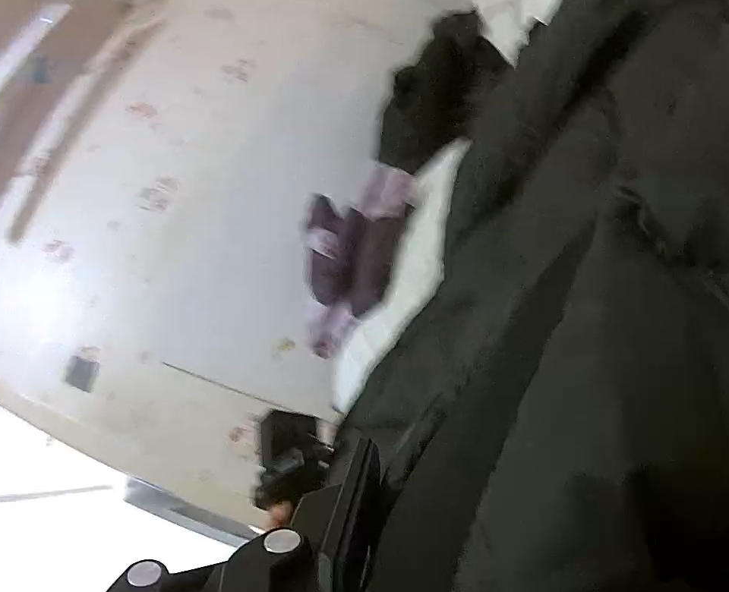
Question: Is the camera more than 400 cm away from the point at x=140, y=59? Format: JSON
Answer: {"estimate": false}

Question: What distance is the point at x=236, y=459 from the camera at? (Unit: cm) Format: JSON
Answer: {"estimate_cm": 118}

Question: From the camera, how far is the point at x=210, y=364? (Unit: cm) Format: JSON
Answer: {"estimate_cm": 123}

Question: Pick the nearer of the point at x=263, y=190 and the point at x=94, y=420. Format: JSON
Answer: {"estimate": "point at x=94, y=420"}

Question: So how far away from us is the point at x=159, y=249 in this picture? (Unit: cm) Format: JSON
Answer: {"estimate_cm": 130}

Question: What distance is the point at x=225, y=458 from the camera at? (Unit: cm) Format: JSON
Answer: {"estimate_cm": 118}

